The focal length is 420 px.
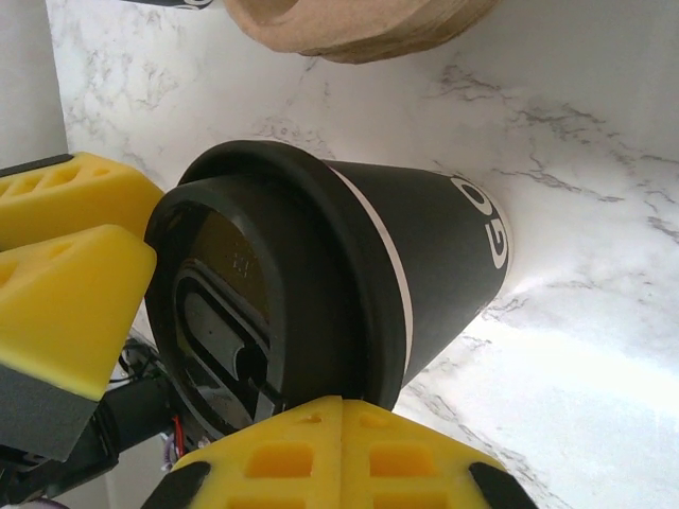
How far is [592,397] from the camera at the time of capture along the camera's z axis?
6.33 inches

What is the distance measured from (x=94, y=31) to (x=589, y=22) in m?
0.452

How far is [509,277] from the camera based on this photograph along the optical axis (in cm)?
17.4

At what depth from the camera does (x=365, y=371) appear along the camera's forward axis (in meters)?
0.099

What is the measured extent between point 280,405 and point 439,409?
0.146m

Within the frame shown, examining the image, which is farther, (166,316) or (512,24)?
(512,24)

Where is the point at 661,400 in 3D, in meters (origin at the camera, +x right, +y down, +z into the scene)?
(0.113, 0.050, 0.145)

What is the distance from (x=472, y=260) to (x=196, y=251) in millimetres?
87

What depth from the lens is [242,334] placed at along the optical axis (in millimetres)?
106

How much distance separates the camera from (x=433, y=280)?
11.6cm

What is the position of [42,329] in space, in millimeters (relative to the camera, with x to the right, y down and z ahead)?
(-63, 15, 88)

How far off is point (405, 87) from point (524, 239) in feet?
0.283

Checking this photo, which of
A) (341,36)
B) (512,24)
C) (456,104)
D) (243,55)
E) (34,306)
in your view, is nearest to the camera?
(34,306)

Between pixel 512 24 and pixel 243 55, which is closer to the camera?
pixel 512 24

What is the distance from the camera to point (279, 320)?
0.088 metres

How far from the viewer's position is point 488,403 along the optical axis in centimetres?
19.2

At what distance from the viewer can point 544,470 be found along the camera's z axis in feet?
0.589
